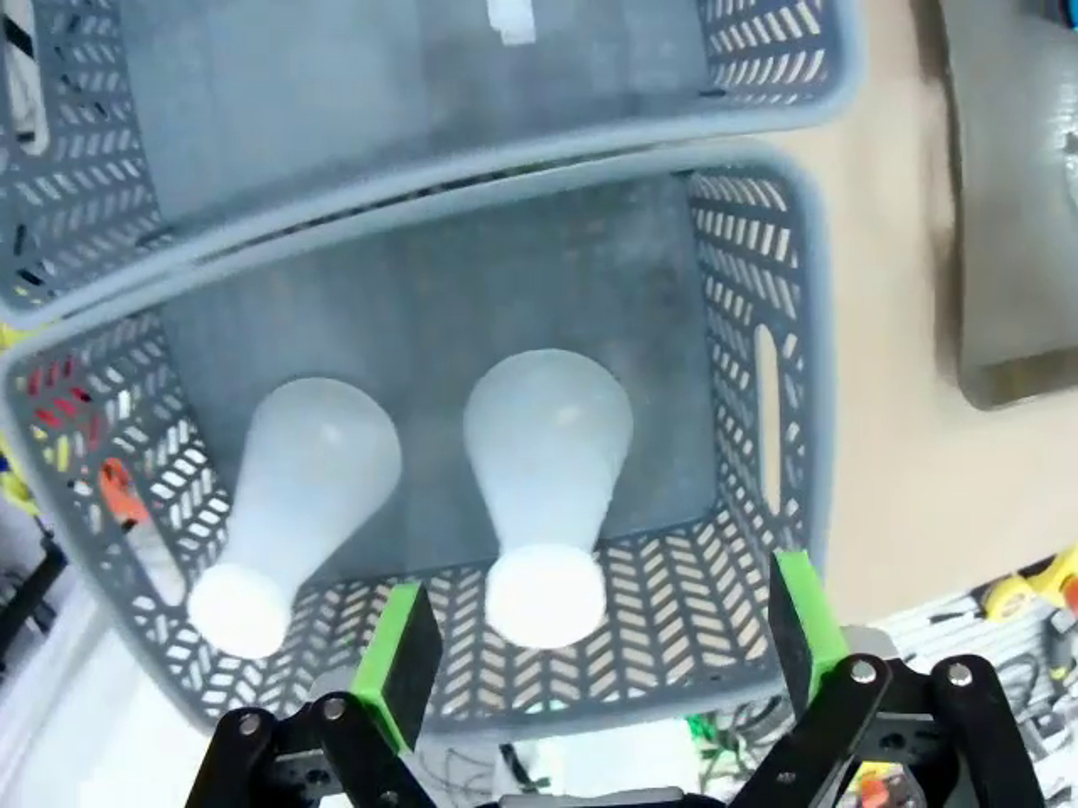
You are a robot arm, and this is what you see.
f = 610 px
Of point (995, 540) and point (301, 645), point (995, 540) is lower.
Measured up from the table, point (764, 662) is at 11.9 cm.
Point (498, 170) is 12.7 cm above the table.
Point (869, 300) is 0.0 cm above the table.
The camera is 29.2 cm above the table.
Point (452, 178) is 12.9 cm above the table.
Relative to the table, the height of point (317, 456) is 6.5 cm.
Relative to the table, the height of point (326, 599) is 2.9 cm.
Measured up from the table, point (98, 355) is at 6.4 cm.
